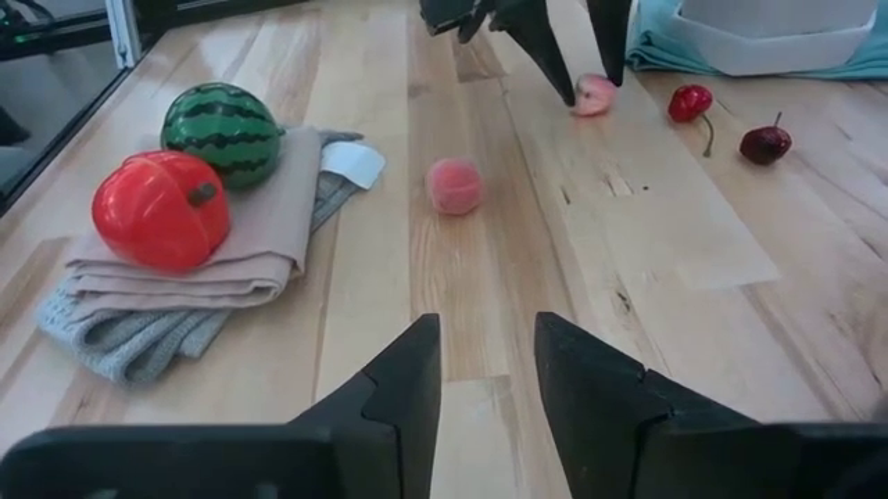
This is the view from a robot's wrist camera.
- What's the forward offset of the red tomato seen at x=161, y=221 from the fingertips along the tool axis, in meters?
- ~0.100 m
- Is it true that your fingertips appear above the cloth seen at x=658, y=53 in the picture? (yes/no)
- No
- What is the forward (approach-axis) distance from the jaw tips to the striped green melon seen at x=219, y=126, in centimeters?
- ~14.8 cm
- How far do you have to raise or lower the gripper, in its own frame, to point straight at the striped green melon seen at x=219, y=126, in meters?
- Up: 0.035 m
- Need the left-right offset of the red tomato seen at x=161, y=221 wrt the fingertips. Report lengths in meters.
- Left: 0.141 m
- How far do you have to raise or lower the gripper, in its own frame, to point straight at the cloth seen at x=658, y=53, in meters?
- Up: 0.078 m
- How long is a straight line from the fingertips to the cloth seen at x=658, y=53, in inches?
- ~12.5 in
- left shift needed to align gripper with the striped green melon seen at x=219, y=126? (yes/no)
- Yes
